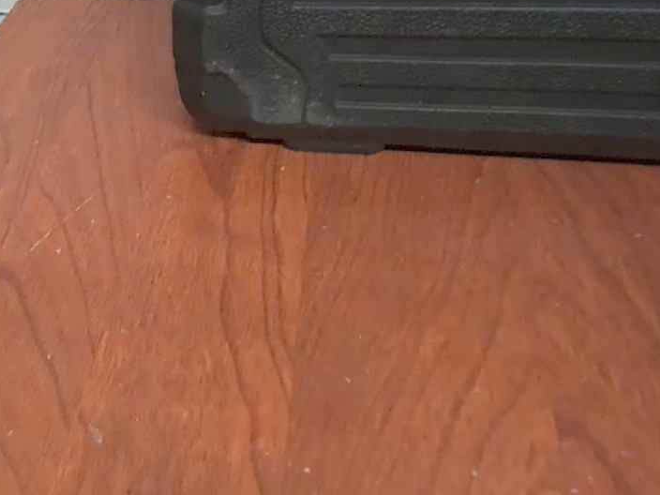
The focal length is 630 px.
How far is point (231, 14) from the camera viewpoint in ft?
0.797

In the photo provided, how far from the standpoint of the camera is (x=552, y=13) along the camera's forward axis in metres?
0.252

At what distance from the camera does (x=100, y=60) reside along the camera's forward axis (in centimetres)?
33.6

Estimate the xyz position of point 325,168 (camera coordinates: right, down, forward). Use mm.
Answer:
(-5, -30, 285)

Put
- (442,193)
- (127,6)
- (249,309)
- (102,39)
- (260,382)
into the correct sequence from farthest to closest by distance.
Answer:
(127,6) → (102,39) → (442,193) → (249,309) → (260,382)

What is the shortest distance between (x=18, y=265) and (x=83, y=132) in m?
0.086

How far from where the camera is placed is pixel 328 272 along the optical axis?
24.3 cm

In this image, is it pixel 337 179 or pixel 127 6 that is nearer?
pixel 337 179

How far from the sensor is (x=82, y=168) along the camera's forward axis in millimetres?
271

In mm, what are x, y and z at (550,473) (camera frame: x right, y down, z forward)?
(58, 60, 199)

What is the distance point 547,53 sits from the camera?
0.262m

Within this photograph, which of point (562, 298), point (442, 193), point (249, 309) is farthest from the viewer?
point (442, 193)

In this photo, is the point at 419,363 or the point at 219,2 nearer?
the point at 419,363

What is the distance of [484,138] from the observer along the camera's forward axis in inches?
11.30

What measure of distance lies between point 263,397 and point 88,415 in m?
0.056

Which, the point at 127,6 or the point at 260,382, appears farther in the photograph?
the point at 127,6

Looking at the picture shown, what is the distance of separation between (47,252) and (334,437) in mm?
128

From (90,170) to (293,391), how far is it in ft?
0.450

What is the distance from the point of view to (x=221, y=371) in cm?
20.5

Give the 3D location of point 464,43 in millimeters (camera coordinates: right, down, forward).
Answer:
(41, -64, 258)

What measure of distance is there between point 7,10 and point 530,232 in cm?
33.8

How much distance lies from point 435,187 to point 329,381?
4.01 inches

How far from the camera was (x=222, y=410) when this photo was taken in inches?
7.66
